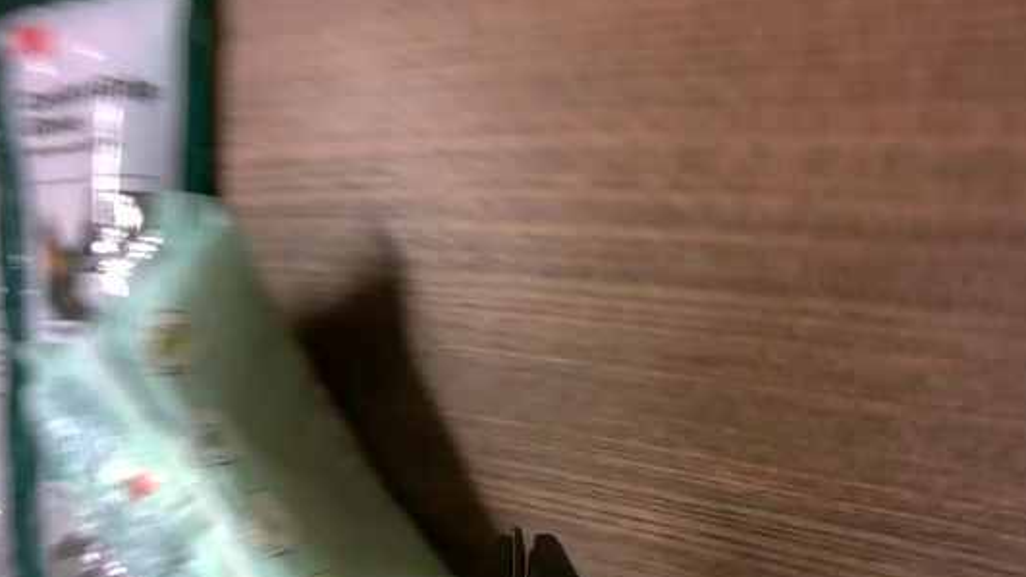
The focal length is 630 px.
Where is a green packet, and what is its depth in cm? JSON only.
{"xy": [215, 477], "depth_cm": 11.8}
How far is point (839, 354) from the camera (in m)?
0.108
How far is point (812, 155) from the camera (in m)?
0.107
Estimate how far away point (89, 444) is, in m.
0.128
